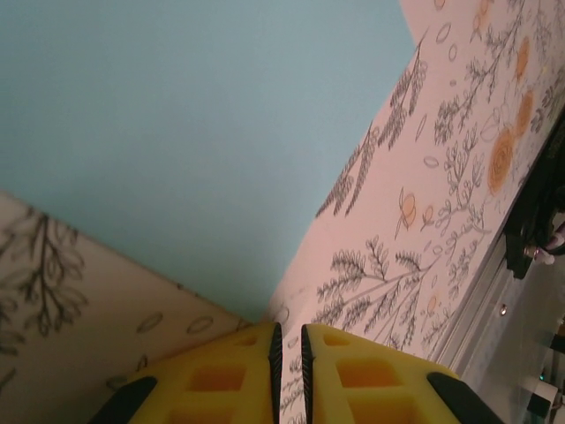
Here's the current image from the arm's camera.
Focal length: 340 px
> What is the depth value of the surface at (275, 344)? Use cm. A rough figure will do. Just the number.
8
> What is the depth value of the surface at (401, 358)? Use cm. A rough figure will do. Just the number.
7
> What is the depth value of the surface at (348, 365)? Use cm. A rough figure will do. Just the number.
7
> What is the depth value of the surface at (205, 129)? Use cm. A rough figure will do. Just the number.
7
